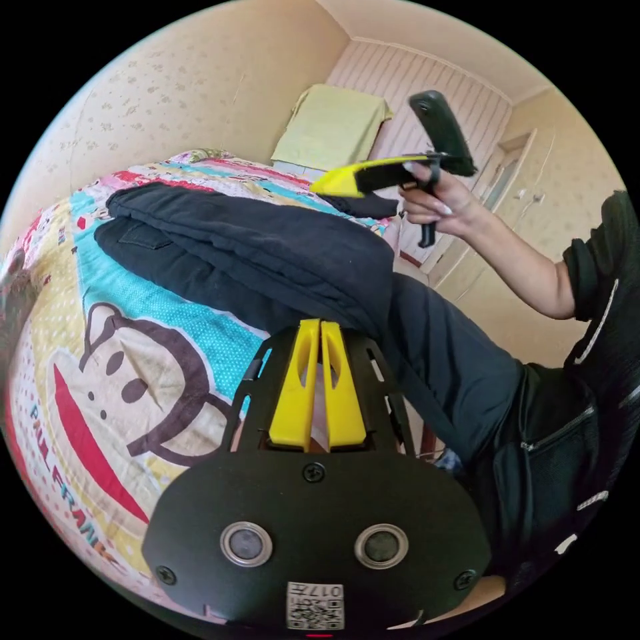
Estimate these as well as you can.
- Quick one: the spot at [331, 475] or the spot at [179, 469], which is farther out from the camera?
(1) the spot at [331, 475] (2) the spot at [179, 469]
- 2
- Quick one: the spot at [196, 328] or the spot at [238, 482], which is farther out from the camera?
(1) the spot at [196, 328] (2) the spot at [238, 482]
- 1
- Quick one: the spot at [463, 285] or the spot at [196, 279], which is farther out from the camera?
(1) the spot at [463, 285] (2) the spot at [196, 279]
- 1
